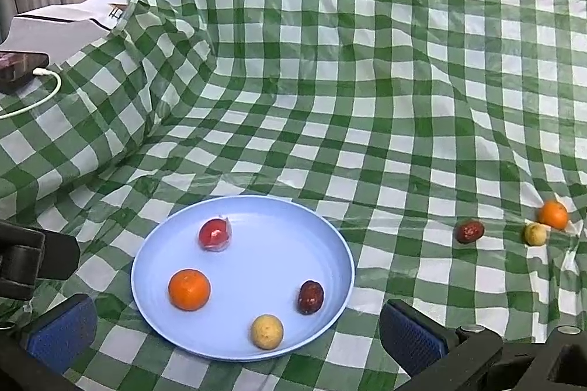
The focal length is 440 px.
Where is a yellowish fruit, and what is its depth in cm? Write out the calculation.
Location: (267, 331)
Opposite edges: (266, 314), (266, 350)
Size in the image = 350 - 314 = 36 px
Actual size ≈ 2.9 cm
Depth = focal length * actual size / size in the image = 440 * 2.9 / 36 = 35.4 cm
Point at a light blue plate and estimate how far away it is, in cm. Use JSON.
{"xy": [289, 222], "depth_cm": 45.2}
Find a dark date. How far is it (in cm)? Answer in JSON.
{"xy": [310, 296], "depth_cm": 36.5}
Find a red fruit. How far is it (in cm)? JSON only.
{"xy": [215, 233], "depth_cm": 42.8}
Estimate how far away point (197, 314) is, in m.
0.374
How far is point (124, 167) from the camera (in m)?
0.554
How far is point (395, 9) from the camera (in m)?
0.614
